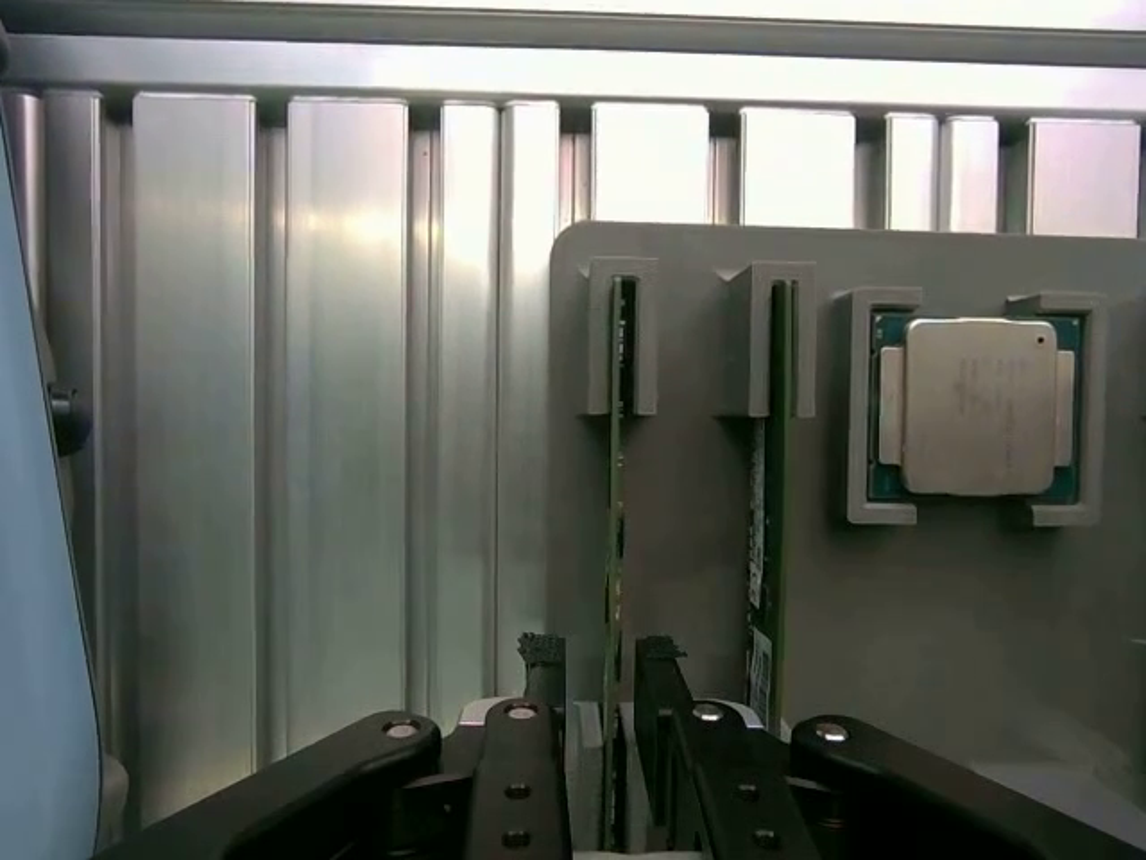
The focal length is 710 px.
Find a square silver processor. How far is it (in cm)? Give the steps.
Location: (980, 434)
Edges: (971, 319), (971, 495)
Size in the image = 495 - 319 = 176 px
Physical size ~ 4.3 cm
Distance = focal length * physical size / size in the image = 710 * 4.3 / 176 = 17.3 cm
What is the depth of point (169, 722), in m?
0.185
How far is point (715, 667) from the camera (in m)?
0.182
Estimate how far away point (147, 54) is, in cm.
18.1
